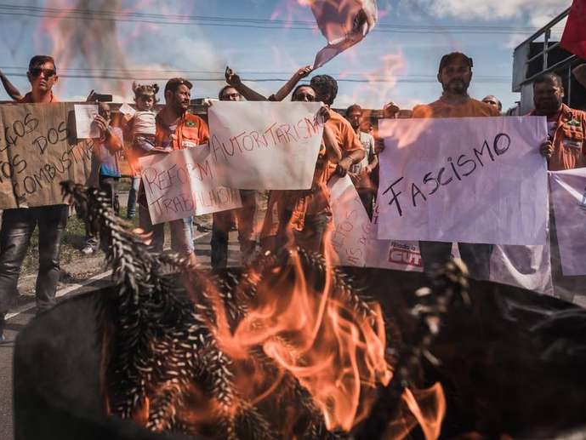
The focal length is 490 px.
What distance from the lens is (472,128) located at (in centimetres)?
350

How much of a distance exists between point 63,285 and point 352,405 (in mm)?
4407

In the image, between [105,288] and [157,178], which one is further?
[157,178]

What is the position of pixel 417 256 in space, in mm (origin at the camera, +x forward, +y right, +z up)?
(4235, 1060, -312)

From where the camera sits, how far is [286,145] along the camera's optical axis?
12.7 ft

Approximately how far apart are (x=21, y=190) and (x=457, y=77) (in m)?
3.20

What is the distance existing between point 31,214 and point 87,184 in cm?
44

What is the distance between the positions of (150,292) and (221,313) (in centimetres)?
34

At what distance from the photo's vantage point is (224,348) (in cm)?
149

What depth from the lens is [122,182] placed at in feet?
57.6

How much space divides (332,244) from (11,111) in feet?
8.59

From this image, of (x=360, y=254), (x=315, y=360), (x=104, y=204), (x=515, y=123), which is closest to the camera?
(x=104, y=204)

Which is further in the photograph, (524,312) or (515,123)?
(515,123)

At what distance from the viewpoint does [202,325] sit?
148cm

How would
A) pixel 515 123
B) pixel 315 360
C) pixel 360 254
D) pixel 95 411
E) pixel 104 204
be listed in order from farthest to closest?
pixel 360 254, pixel 515 123, pixel 315 360, pixel 104 204, pixel 95 411

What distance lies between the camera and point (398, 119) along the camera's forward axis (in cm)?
367

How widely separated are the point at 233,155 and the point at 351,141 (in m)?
1.00

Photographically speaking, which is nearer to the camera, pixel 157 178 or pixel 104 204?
pixel 104 204

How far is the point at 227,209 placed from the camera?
4.18 meters

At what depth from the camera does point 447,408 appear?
4.84 ft

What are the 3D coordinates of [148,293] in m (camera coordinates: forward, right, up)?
(1.31, -0.38, -0.19)

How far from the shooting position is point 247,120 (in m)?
3.92

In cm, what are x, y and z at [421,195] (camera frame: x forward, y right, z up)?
(356, 92, 18)
